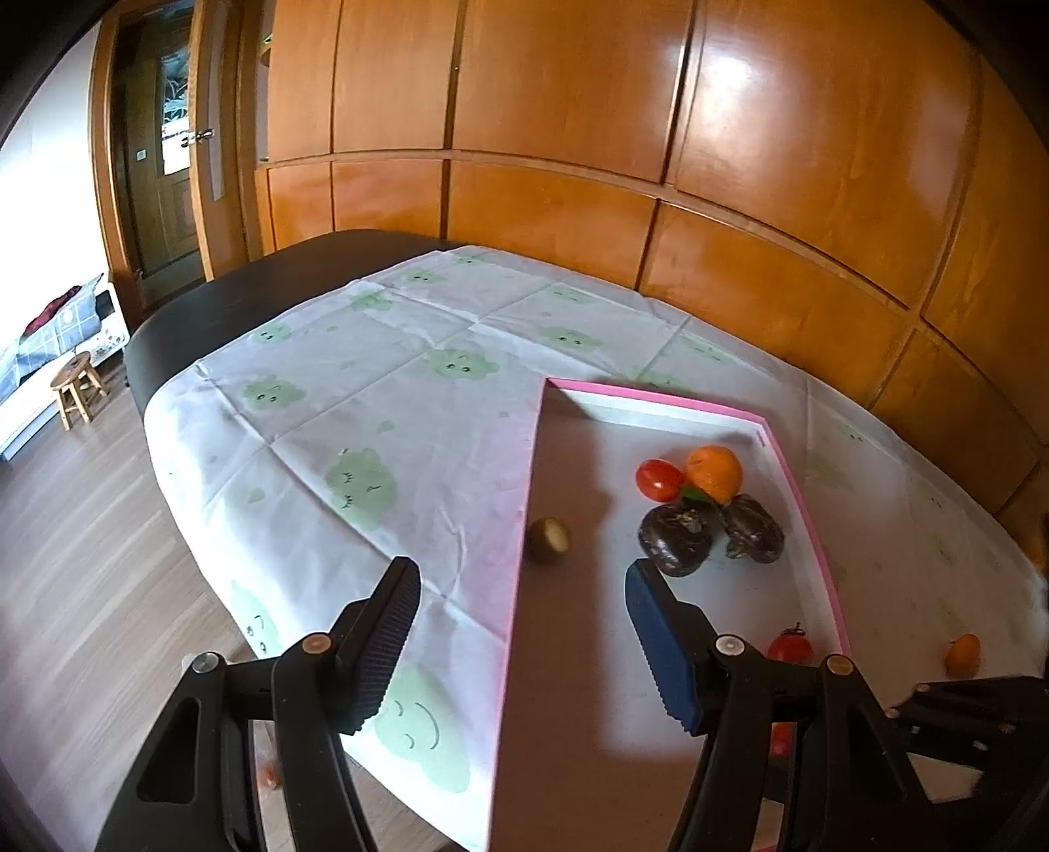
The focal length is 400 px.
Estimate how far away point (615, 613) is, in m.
0.193
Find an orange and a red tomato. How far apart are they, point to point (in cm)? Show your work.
Orange: at (712, 468), depth ≈ 23.1 cm
Red tomato: at (657, 477), depth ≈ 24.0 cm
Gap in the image plane ≈ 3.5 cm
Depth gap = 24.0 - 23.1 = 0.9 cm
Distance = √(gap in the image plane² + depth gap²) = √(3.5² + 0.9²) = 3.6 cm
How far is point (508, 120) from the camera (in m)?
0.462
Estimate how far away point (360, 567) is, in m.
0.199
